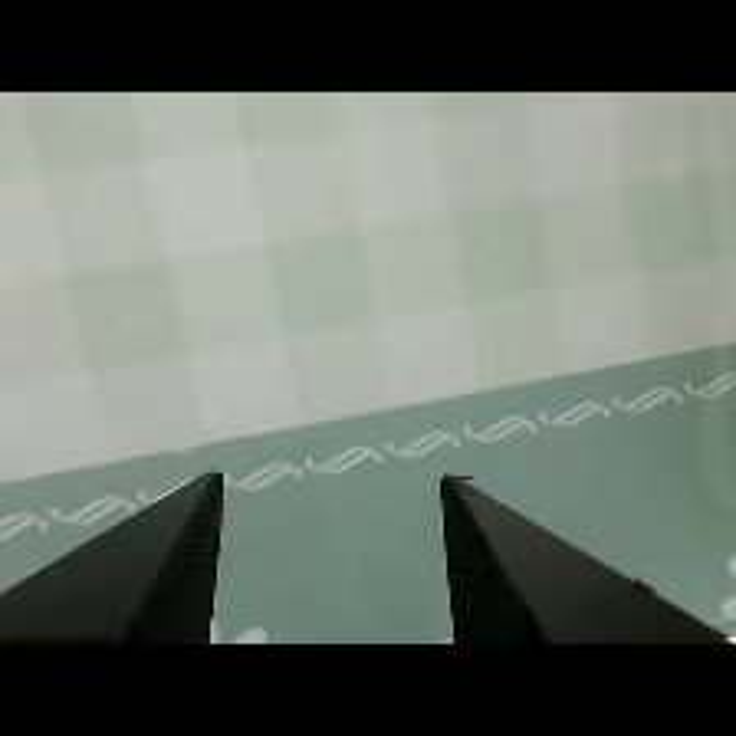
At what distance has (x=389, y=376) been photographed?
1.093 ft

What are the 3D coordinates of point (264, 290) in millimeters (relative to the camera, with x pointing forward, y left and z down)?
(320, 32, -37)

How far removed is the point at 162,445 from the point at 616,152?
0.228 meters

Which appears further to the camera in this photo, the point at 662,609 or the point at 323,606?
the point at 323,606

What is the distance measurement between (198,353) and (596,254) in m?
0.175

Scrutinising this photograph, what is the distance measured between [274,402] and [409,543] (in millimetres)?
86

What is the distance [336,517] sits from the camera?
1.105 feet

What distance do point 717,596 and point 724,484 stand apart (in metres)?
0.054

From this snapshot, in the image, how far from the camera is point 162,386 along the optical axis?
0.318 metres

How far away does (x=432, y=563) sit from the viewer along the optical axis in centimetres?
34.6

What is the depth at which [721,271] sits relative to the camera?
35.3 centimetres

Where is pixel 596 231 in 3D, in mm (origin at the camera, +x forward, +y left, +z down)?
(341, -109, -65)

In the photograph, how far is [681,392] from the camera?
0.356 m

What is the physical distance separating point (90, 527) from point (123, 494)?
0.061 feet

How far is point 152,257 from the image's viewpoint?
312 mm

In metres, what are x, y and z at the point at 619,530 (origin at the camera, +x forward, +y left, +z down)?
(0.359, -0.126, 0.068)

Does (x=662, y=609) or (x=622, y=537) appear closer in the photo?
(x=662, y=609)

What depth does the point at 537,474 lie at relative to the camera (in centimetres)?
35.0

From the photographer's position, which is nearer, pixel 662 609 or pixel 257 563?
pixel 662 609

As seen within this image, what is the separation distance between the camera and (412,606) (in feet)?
1.138

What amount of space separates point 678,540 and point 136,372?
0.255m
